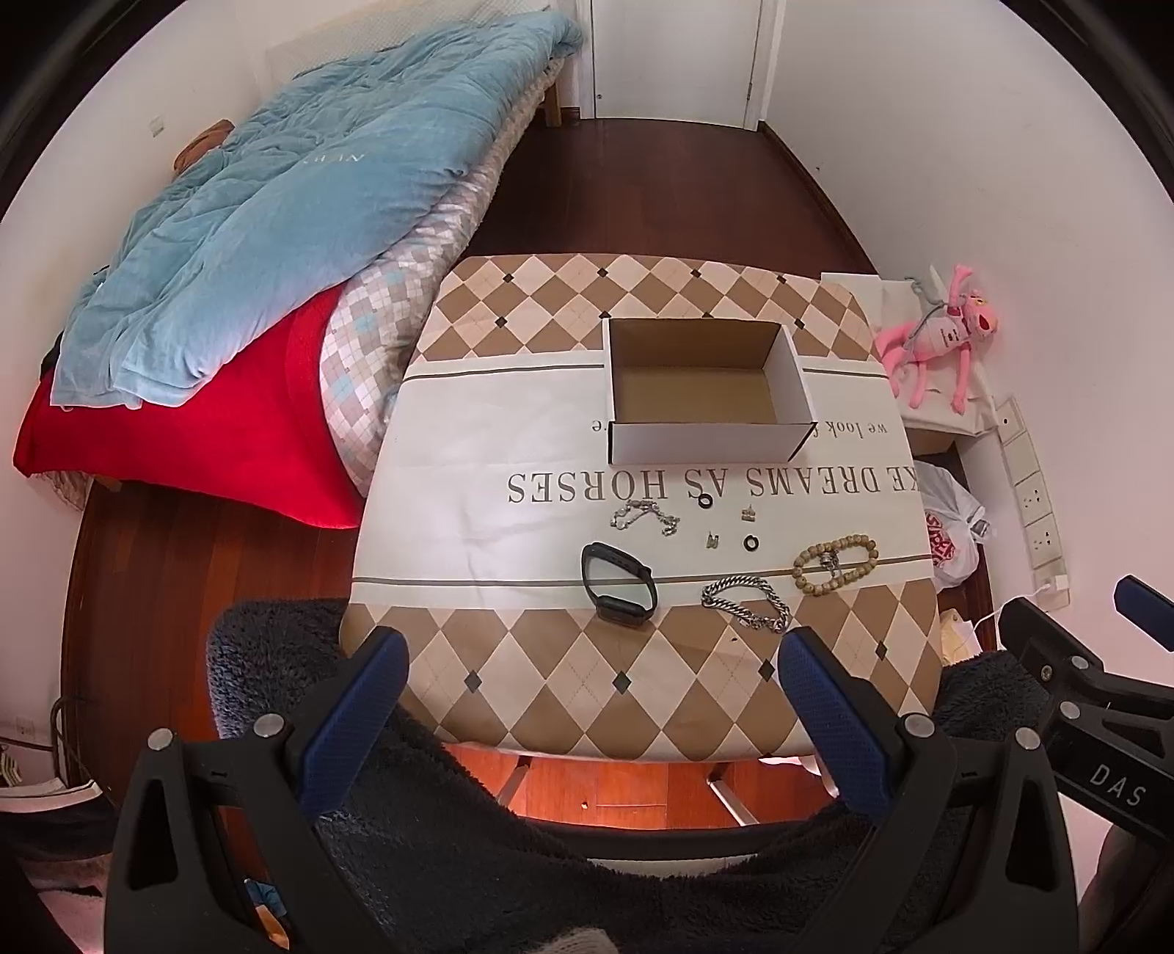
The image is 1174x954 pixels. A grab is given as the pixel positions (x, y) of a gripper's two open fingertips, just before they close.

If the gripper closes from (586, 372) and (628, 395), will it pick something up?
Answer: No

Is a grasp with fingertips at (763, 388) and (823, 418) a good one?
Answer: Yes

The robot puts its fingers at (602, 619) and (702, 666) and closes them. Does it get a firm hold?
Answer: No

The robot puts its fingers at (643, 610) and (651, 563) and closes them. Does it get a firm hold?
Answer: No

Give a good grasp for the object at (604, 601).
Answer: [[601, 627], [621, 590]]

